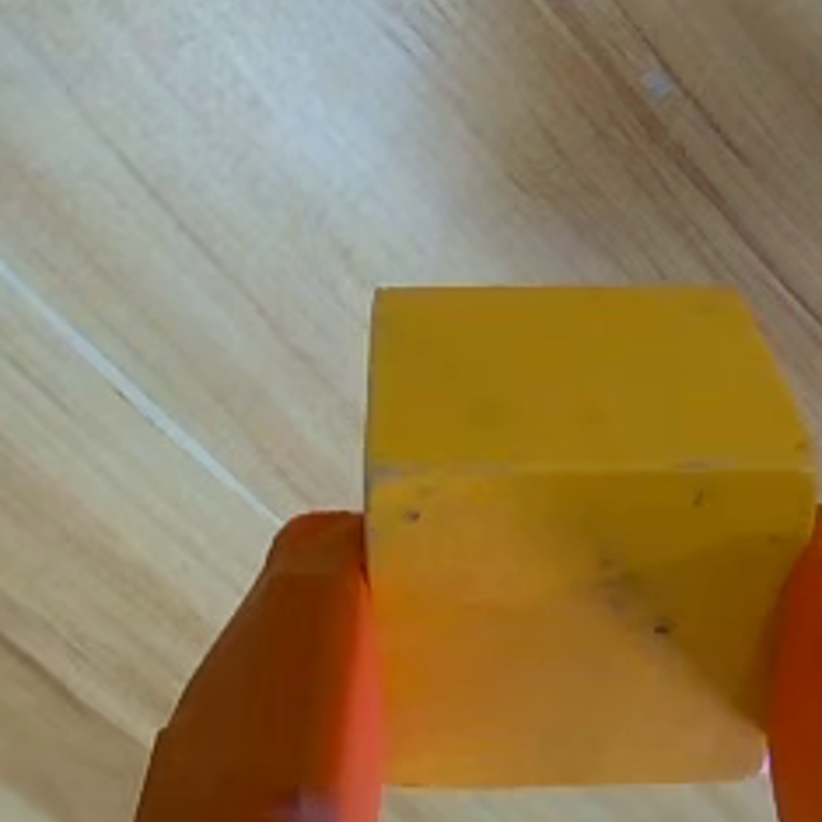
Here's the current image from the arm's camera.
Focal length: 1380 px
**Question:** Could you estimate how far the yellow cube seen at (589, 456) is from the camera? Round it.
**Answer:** Close to 12 centimeters.

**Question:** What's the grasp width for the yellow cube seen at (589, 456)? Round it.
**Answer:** Close to 4 centimeters.

